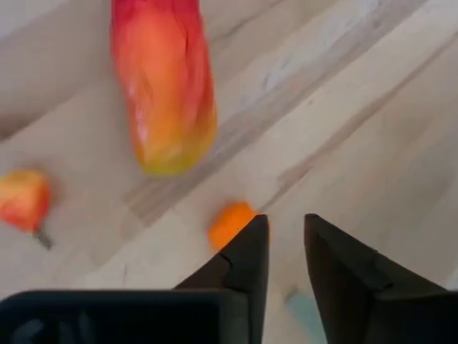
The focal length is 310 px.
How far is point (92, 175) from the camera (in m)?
0.195
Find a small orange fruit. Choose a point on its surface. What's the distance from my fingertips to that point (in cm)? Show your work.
Where the fingertips would meet: at (284, 225), depth ~ 10.9 cm
Small orange fruit: at (238, 214), depth ~ 21.5 cm
Ahead = object depth - fingertip depth = 21.5 - 10.9 = 10.6 cm
Right of the fingertips ~ -2.2 cm
Down from the fingertips ~ 1.0 cm
Straight-line distance = sqrt(ahead**2 + right**2 + down**2) = sqrt(10.6**2 + (-2.2)**2 + 1.0**2) = 10.9 cm
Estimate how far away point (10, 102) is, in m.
0.178
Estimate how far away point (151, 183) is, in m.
0.208
